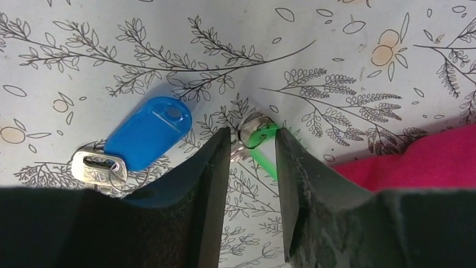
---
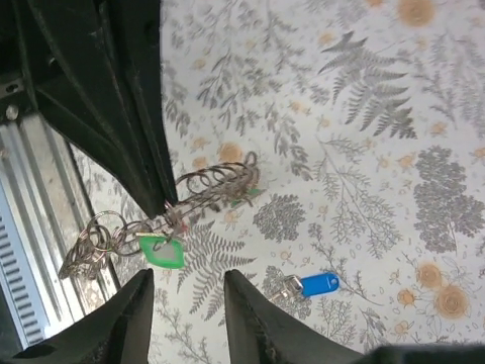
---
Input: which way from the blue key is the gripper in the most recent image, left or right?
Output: Left.
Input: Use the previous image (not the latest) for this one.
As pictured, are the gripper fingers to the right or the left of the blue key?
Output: Right.
